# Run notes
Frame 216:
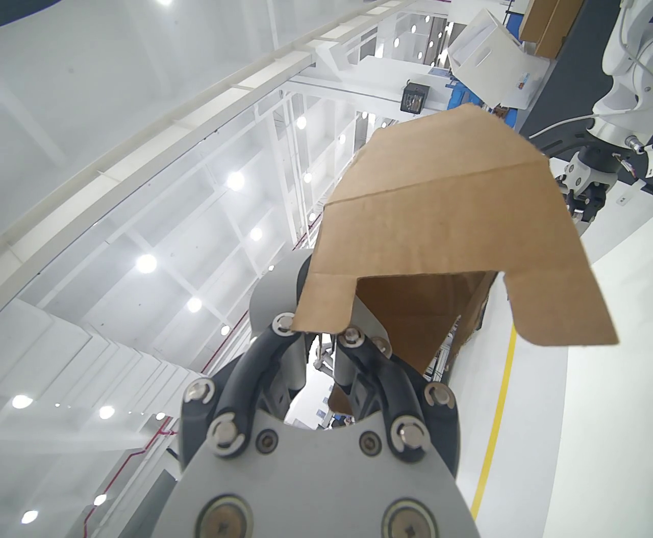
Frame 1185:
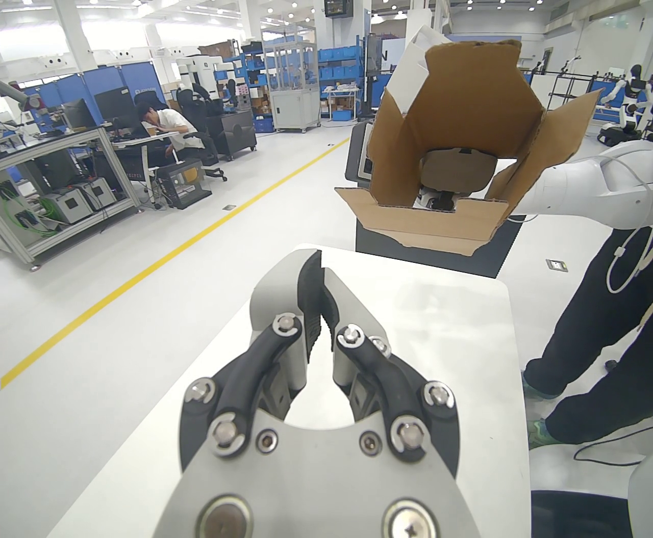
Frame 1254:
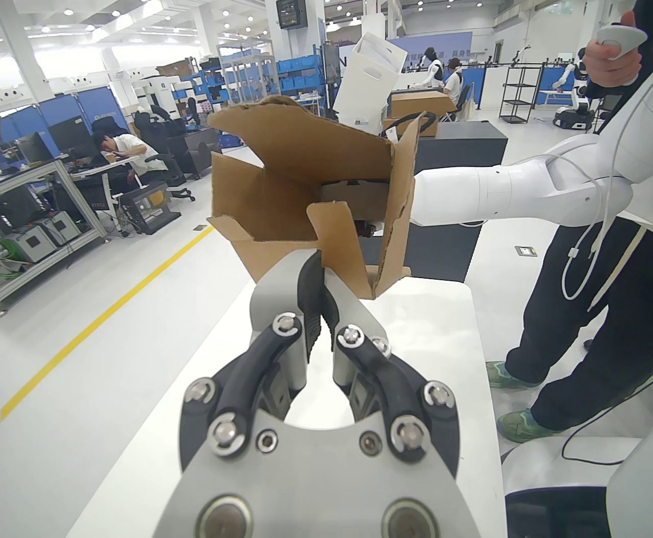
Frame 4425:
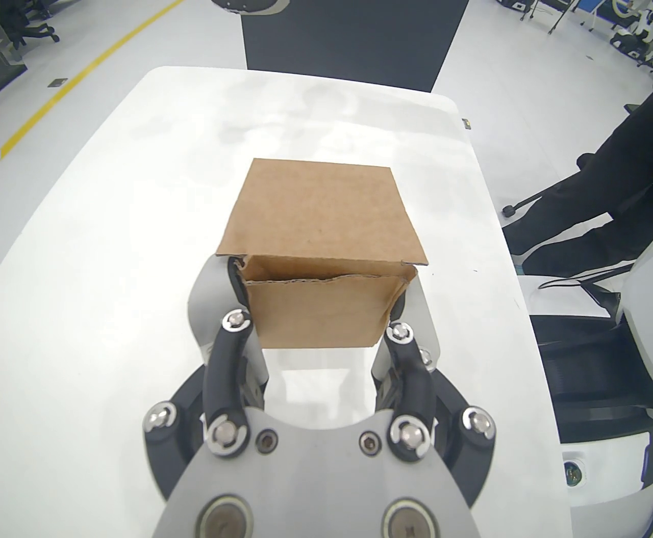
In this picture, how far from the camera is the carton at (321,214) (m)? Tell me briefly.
Roughly 0.11 m.
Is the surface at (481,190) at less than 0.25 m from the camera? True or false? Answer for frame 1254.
False.
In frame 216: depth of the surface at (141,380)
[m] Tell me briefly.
Approximately 5.69 m.
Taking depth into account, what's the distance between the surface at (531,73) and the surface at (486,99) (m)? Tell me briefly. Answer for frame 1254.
~0.94 m
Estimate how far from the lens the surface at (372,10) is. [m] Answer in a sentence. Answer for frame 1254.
The surface at (372,10) sits about 4.95 m away.
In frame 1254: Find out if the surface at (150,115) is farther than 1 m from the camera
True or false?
True.
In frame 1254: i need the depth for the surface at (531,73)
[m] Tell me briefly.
Depth: 4.48 m.
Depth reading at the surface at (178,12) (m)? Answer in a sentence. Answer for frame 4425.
That's 2.23 m.
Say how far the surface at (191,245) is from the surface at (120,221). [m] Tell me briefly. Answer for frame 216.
Somewhere around 1.69 m.
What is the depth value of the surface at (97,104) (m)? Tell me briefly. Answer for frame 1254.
Looks like 4.47 m.
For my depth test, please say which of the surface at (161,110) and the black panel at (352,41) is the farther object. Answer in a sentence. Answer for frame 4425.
The black panel at (352,41) sits farther back.
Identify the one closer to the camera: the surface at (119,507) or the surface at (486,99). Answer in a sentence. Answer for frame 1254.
The nearer one is the surface at (119,507).
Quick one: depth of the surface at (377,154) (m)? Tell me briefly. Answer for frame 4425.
0.36 m from the camera.
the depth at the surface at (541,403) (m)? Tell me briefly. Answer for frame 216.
1.34 m, roughly.
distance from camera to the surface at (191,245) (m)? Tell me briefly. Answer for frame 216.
Estimated at 5.95 m.
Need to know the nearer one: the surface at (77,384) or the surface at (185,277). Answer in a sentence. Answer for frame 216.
It's the surface at (77,384).
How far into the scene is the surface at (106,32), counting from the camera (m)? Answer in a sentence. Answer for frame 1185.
It's roughly 4.37 m from the lens.
